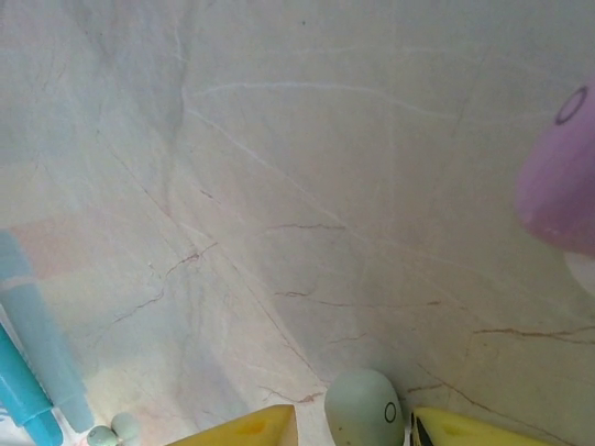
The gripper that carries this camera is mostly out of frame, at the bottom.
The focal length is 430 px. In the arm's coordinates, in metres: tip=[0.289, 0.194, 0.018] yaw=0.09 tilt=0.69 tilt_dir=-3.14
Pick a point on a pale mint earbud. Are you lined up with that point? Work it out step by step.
Pale mint earbud: pixel (365, 417)
Where the gripper would land if lowered straight down: (353, 427)
Gap right in the picture ≈ 0.006 m
Gap up in the picture ≈ 0.007 m
Picture right, in the arm's axes = (cos(yaw), sin(yaw)) = (cos(0.09), sin(0.09)) = (0.996, 0.090)
Picture up, in the arm's axes = (-sin(yaw), cos(yaw)) = (-0.090, 0.996)
Move = gap right · picture right + gap up · picture up = 0.006 · (0.996, 0.090) + 0.007 · (-0.090, 0.996) = (0.005, 0.008) m
New position = tip + move = (0.289, 0.194) + (0.005, 0.008) = (0.294, 0.202) m
Length of the move = √(0.005² + 0.008²) = 0.009 m
Lined up (within 0.02 m)? 0.009 < 0.02, so yes
